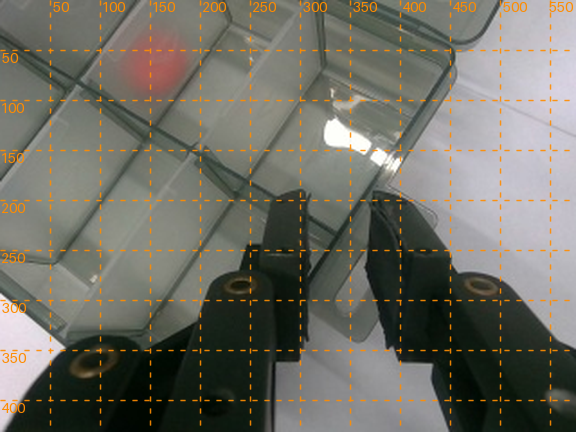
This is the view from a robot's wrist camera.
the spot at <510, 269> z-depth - 5 in
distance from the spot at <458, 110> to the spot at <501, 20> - 2 in
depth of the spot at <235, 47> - 7 in
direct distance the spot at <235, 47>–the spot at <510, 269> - 6 in
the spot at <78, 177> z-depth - 6 in
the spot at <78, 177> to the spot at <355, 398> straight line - 5 in
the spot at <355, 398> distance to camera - 5 in
